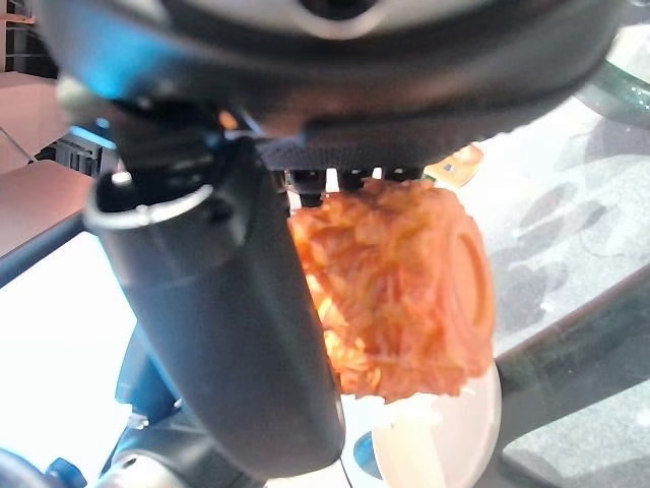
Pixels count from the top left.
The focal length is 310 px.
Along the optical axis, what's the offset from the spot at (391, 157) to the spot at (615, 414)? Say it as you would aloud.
one hundred forty-two millimetres
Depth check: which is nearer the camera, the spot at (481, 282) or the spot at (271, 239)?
the spot at (271, 239)
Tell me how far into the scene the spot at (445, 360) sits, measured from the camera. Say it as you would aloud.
one hundred millimetres
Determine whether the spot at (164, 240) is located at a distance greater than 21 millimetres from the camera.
yes
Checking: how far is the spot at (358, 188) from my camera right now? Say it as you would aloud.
one hundred nineteen millimetres
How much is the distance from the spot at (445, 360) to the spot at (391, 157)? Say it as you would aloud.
seventy millimetres
